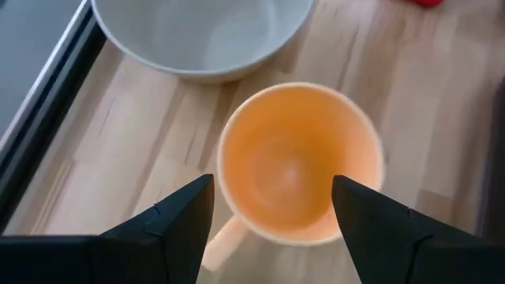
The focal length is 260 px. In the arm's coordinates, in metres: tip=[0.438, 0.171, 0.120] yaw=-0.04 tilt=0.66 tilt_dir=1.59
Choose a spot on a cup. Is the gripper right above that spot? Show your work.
Cup: at (272, 193)
Going straight down, the gripper lands at: (272, 206)
Gap right in the picture ≈ 0.001 m
Gap up in the picture ≈ 0.011 m
Picture right, in the arm's axes = (cos(yaw), sin(yaw)) = (cos(-0.04), sin(-0.04)) = (0.999, -0.040)
Picture up, in the arm's axes = (-sin(yaw), cos(yaw)) = (0.040, 0.999)
Move = gap right * picture right + gap up * picture up = 0.001 * (0.999, -0.040) + 0.011 * (0.040, 0.999) = (0.001, 0.011) m
New position = tip + move = (0.438, 0.171) + (0.001, 0.011) = (0.439, 0.182) m
Distance to move = sqrt(0.001^2 + 0.011^2) = 0.011 m
Lined up (within 0.02 m)? 0.011 < 0.02, so yes
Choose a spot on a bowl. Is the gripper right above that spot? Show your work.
Bowl: at (203, 39)
Going straight down, the gripper lands at: (272, 206)
Gap right in the picture ≈ -0.065 m
Gap up in the picture ≈ 0.162 m
Picture right, in the arm's axes = (cos(yaw), sin(yaw)) = (cos(-0.04), sin(-0.04)) = (0.999, -0.040)
Picture up, in the arm's axes = (-sin(yaw), cos(yaw)) = (0.040, 0.999)
Move = gap right * picture right + gap up * picture up = -0.065 * (0.999, -0.040) + 0.162 * (0.040, 0.999) = (-0.058, 0.164) m
New position = tip + move = (0.438, 0.171) + (-0.058, 0.164) = (0.380, 0.335) m
Distance to move = sqrt((-0.058)^2 + 0.164^2) = 0.174 m
Lined up (within 0.02 m)? 0.174 >= 0.02, so no
